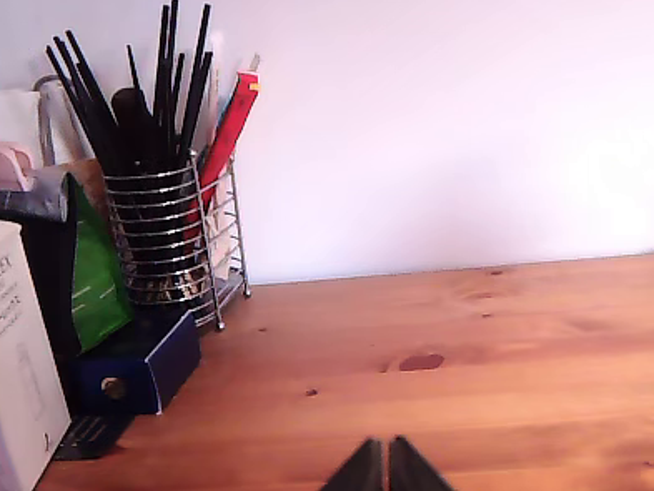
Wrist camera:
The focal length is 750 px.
### I'd like the distance from the camera to the surface at (14, 347). Roughly is fine.
approx. 49 centimeters

### Estimate the real-world distance between the surface at (591, 278) and the surface at (137, 423). Roughly is fine.
approx. 47 centimeters

### By what amount is the surface at (187, 147) deeper than the surface at (137, 423)? Roughly is fine.
approx. 11 centimeters

### Is the distance from the camera to the surface at (373, 162) greater than the distance to the surface at (619, 313)? Yes or no?
yes

### How far does the surface at (591, 278) lie from the point of view of this shot? Roughly is fine.
approx. 76 centimeters

### Depth reading at the surface at (573, 150)? Roughly is fine.
approx. 76 centimeters

